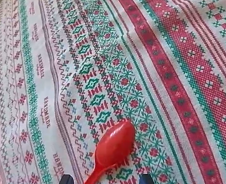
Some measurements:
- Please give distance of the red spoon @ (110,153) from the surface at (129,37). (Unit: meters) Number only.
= 0.106
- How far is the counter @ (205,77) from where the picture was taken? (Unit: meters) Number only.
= 0.137
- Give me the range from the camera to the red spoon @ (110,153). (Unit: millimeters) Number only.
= 149
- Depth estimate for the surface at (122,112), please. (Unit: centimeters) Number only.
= 16.4
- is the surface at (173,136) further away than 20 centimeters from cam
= no
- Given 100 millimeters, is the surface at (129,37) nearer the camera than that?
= no
